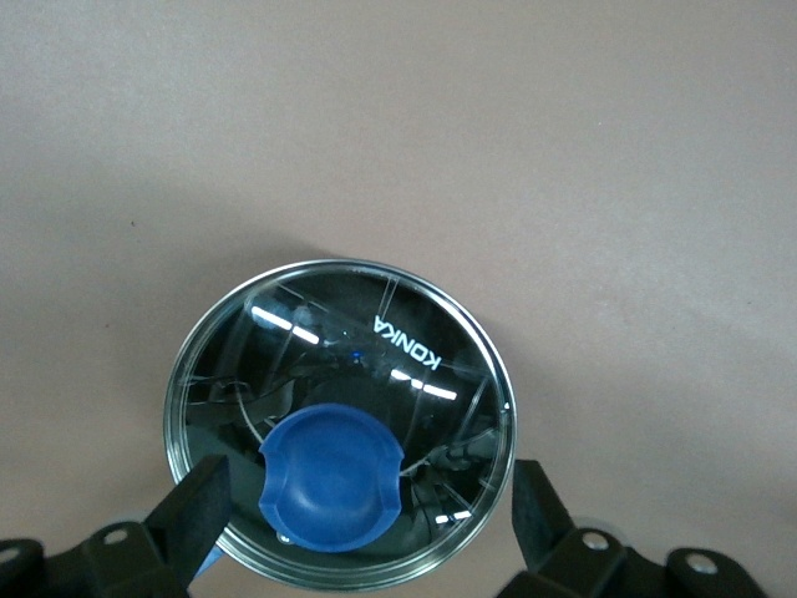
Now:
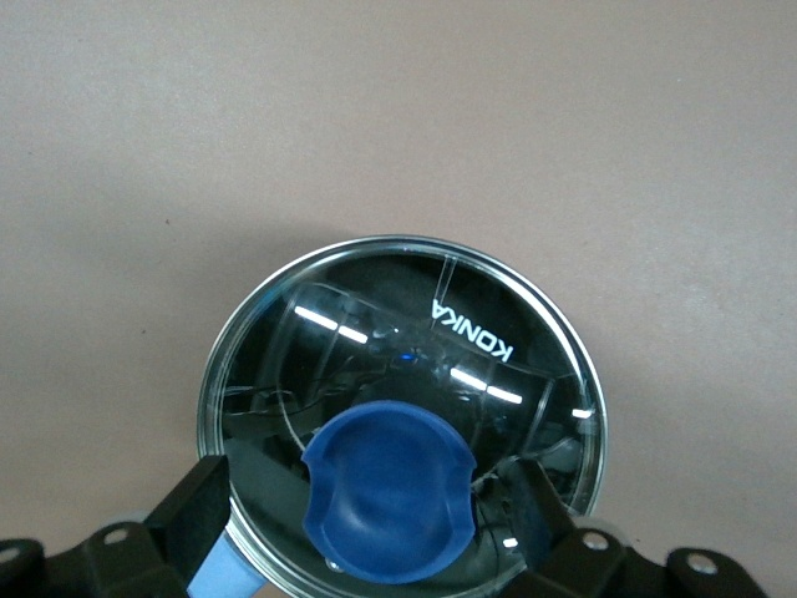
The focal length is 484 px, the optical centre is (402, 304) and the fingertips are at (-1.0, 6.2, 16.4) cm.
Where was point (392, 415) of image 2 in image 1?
[337, 416]
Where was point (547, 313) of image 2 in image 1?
[473, 331]
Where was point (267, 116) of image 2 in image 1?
[231, 130]
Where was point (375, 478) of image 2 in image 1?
[321, 467]
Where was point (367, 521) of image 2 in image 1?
[314, 501]
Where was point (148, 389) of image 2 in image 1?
[111, 378]
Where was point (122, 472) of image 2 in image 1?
[84, 456]
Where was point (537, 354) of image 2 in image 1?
[461, 364]
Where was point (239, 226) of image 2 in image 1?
[202, 231]
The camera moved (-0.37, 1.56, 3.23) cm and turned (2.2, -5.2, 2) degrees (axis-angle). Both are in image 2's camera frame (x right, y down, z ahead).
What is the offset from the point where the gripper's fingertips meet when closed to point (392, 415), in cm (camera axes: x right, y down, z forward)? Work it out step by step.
Match in image 1: (337, 416)
Lens distortion: small
Corrected for the turn = (337, 416) rotated by (-2.2, 5.2, -2) degrees = (385, 436)
Disparity in y = 436 - 415 = 21 px
Pixels from centre = 436 - 304 = 132 px
Depth = (focal length * move down - pixels from centre * move ahead) / disparity = (484 * 1.56 - 132 * 3.23) / 21 = (755.04 - 426.36) / 21 = 328.68 / 21 = 15.7 cm
Right of the camera = (x - centre x) * depth / focal length = (392 - 402) * 15.7 / 484 = -0.3 cm
Down from the camera = (y - centre y) * depth / focal length = (415 - 304) * 15.7 / 484 = 3.6 cm
From the fingertips = (right, down, depth) - fingertips = (-0.3, 3.6, 15.7) - (-1.0, 6.2, 16.4) = (0.7, -2.6, -0.7) cm
Would the fingertips close on that exact spot? no
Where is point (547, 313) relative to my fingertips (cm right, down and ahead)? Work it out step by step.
Match in image 1: (473, 331)
Lens distortion: small
Corrected for the turn = (473, 331) rotated by (-2.2, 5.2, -2) degrees = (520, 347)
Disparity in y = 347 - 313 = 34 px
Pixels from centre = 347 - 304 = 43 px
Depth = (focal length * move down - pixels from centre * move ahead) / disparity = (484 * 1.56 - 43 * 3.23) / 34 = (755.04 - 138.89) / 34 = 616.15 / 34 = 18.1 cm
Right of the camera = (x - centre x) * depth / focal length = (547 - 402) * 18.1 / 484 = 5.4 cm
Down from the camera = (y - centre y) * depth / focal length = (313 - 304) * 18.1 / 484 = 0.3 cm
From the fingertips = (right, down, depth) - fingertips = (5.4, 0.3, 18.1) - (-1.0, 6.2, 16.4) = (6.4, -5.9, 1.7) cm
Would the fingertips close on that exact spot? no
